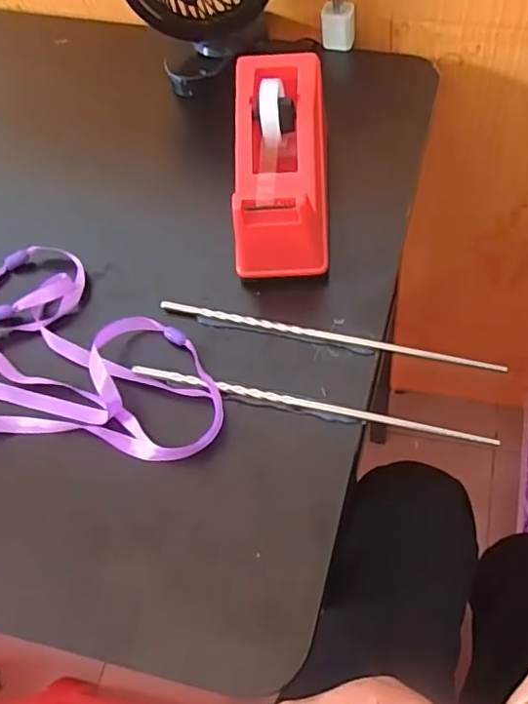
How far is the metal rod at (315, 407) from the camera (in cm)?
34.0
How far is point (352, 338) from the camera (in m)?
0.360
